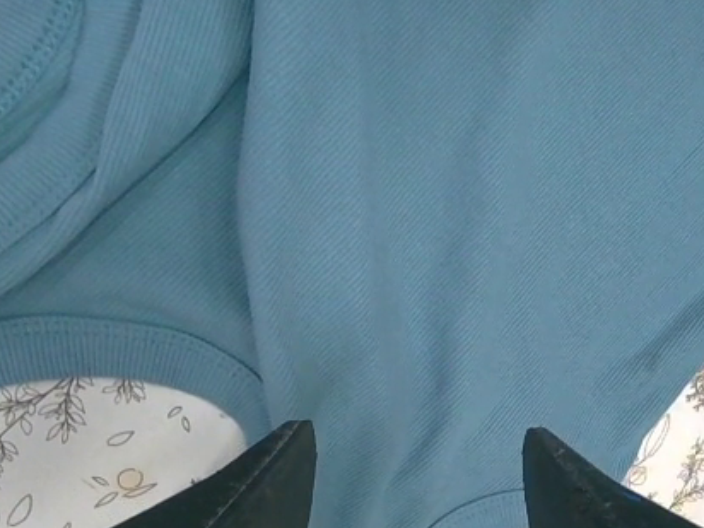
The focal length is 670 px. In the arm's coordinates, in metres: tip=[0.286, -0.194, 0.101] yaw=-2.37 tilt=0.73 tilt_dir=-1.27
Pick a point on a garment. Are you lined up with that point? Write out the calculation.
Garment: pixel (335, 185)
Going straight down, the gripper lands at: (343, 372)
Offset right in the image ≈ 0.001 m
Offset up in the image ≈ 0.055 m
Image right, in the arm's axes = (cos(yaw), sin(yaw)) = (cos(-2.37), sin(-2.37)) = (-0.717, -0.697)
Image up, in the arm's axes = (-sin(yaw), cos(yaw)) = (0.697, -0.717)
Move = offset right × image right + offset up × image up = 0.001 × (-0.717, -0.697) + 0.055 × (0.697, -0.717) = (0.038, -0.040) m
Goal = tip + move = (0.286, -0.194) + (0.038, -0.040) = (0.324, -0.234) m
Distance to move = √(0.038² + (-0.040)²) = 0.055 m
Lined up (within 0.02 m)? 0.055 ≥ 0.02, so no
